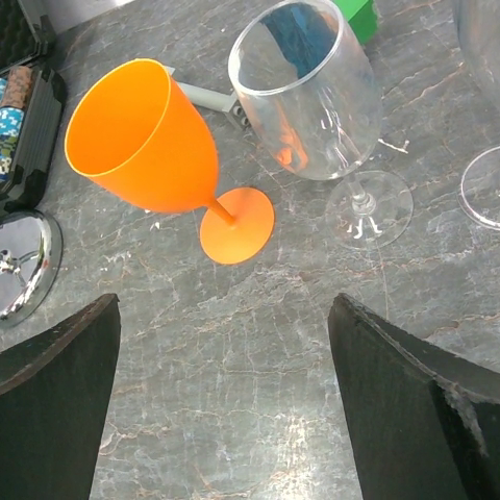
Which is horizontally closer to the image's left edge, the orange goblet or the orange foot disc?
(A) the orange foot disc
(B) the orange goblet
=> B
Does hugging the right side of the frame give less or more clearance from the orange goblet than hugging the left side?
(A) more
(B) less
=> A
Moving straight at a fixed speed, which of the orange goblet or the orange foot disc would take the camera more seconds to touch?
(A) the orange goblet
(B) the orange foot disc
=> B
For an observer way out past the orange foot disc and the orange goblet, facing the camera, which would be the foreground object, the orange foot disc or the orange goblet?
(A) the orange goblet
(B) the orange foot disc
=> B
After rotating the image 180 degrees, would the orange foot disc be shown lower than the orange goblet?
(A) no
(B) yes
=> A
